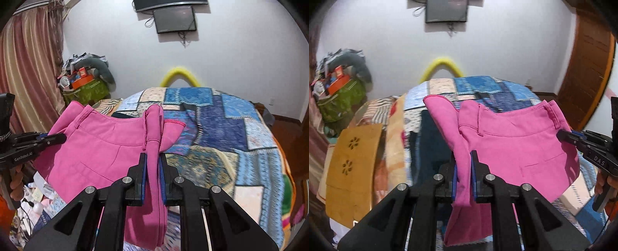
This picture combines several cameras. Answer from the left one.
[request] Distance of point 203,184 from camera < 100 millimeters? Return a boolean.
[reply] False
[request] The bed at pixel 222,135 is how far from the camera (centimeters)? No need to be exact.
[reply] 39 centimeters.
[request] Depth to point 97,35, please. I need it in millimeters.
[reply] It's about 1111 millimeters away.
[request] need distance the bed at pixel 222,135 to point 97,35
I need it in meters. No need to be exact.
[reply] Just about 1.76 meters.
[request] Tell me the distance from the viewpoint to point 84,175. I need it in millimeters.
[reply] Looks like 139 millimeters.
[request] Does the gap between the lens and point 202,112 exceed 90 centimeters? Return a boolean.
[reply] False
